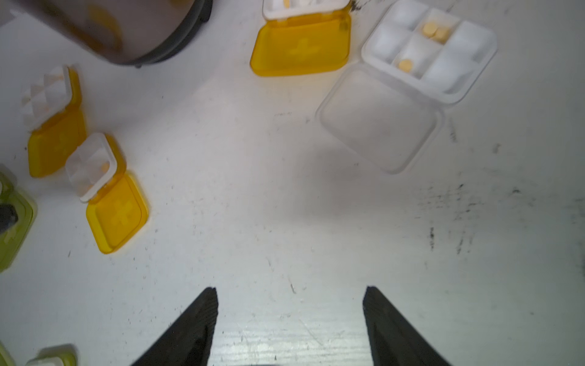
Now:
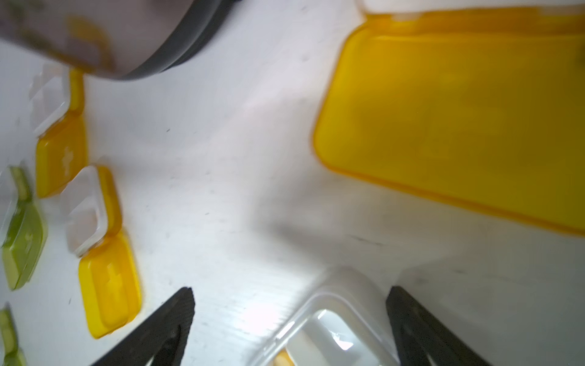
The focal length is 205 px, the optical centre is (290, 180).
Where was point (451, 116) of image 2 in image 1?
[303, 50]
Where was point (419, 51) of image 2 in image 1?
[289, 31]
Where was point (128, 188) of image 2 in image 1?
[130, 139]
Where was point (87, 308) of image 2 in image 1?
[96, 238]
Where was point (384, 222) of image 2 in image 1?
[289, 102]
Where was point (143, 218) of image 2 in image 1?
[145, 157]
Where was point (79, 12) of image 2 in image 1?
[132, 16]
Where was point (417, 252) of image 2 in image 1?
[304, 110]
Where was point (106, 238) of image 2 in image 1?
[115, 176]
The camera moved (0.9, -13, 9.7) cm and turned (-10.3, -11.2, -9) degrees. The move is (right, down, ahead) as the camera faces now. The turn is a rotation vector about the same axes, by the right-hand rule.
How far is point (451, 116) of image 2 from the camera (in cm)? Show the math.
Match in image 1: (303, 50)
Lens distortion: small, but non-square pixels can throw off triangulation
Depth by eye ~ 8.3 cm
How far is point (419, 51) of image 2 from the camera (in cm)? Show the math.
Match in image 1: (289, 31)
Lens distortion: small, but non-square pixels can throw off triangulation
Depth by eye ~ 9.1 cm
